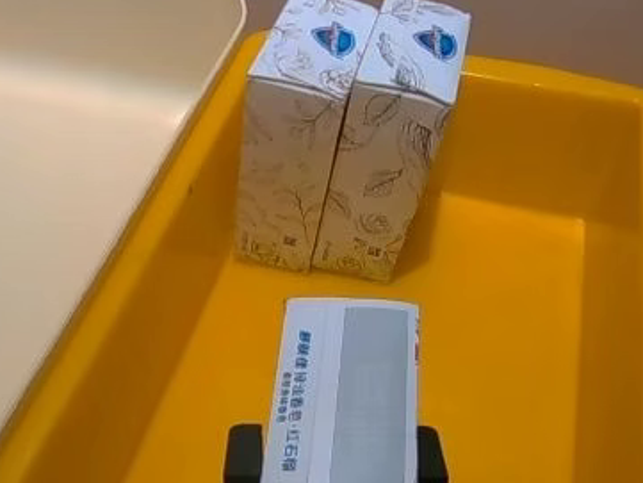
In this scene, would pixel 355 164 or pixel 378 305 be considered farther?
pixel 355 164

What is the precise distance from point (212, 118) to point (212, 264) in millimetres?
61

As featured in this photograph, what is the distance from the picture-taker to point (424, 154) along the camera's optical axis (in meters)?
0.255

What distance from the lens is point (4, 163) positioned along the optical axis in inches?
14.32

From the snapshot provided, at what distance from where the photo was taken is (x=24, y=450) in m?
0.180

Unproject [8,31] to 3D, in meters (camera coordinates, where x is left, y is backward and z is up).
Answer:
(0.175, -0.395, 0.117)

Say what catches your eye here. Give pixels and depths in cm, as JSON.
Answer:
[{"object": "beige-patterned carton", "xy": [349, 366], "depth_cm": 16.0}, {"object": "small yellow bin", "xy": [519, 348], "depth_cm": 29.4}]

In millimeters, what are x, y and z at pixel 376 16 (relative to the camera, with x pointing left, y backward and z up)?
(-21, -275, 84)

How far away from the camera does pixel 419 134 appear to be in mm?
251

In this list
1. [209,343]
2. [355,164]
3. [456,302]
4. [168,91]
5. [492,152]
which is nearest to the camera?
[355,164]

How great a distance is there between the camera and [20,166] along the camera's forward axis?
1.188ft

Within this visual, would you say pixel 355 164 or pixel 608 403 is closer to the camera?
pixel 608 403

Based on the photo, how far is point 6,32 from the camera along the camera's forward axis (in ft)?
1.296

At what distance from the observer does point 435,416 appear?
0.890 ft

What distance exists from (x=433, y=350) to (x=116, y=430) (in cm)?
13.3

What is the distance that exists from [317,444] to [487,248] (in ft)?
0.657

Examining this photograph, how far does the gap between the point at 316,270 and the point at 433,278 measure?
5.3 cm

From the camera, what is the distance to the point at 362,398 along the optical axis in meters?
0.156
